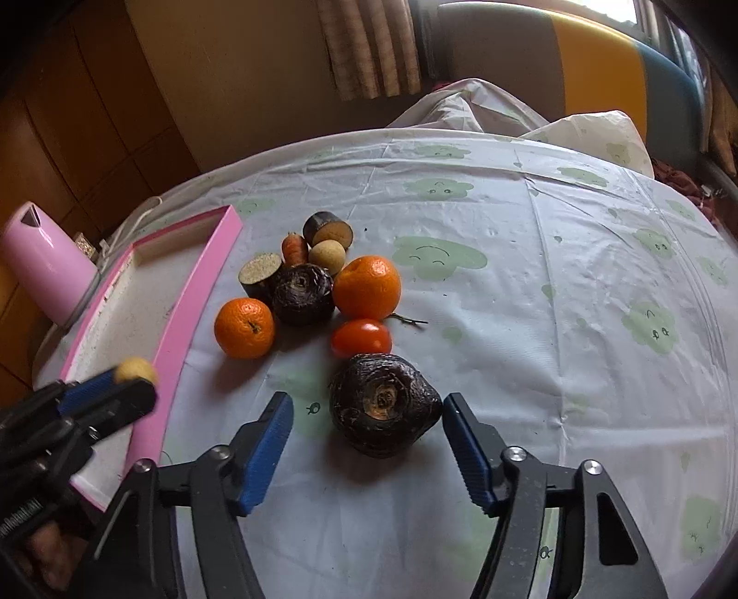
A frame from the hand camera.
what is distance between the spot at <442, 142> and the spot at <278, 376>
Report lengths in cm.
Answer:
34.6 cm
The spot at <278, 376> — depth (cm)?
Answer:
16.2 cm
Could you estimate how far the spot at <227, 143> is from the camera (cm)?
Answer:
120.3 cm
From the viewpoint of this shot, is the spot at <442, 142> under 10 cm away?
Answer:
no
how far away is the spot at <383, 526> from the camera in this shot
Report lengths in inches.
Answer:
4.1 in
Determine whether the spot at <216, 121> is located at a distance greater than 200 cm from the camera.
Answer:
no
